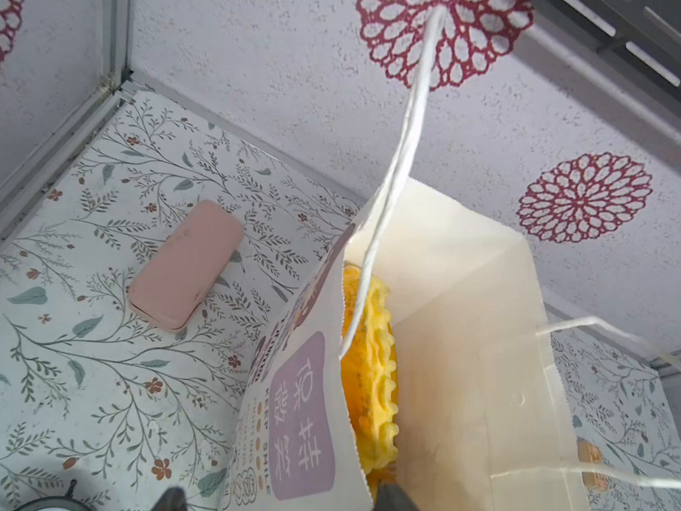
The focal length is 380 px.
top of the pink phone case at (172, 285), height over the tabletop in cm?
roughly 3.2 cm
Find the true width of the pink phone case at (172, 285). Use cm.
roughly 6.9 cm
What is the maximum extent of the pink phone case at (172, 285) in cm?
roughly 16.1 cm
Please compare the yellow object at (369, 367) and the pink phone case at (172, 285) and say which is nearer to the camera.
the yellow object
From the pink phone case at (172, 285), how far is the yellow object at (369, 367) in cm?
roughly 23.2 cm
